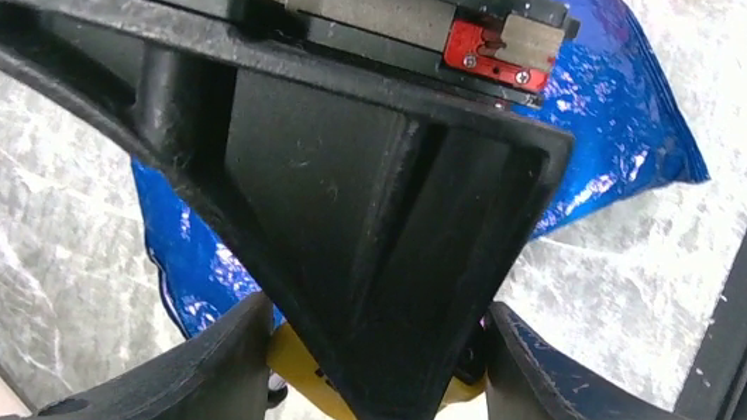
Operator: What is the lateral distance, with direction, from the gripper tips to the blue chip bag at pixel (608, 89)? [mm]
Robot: right 109 mm
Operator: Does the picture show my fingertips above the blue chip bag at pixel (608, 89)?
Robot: no
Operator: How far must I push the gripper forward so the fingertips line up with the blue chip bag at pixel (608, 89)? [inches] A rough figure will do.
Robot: 7 in
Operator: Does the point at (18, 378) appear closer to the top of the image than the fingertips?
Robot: no
